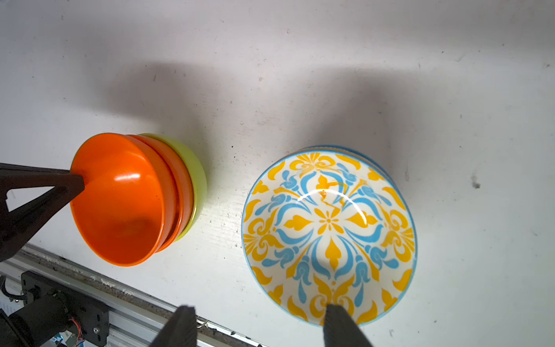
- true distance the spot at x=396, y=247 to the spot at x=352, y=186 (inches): 2.0
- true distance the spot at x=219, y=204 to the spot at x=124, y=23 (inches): 9.2
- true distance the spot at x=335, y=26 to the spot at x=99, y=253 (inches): 11.8
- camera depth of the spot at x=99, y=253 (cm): 24.2
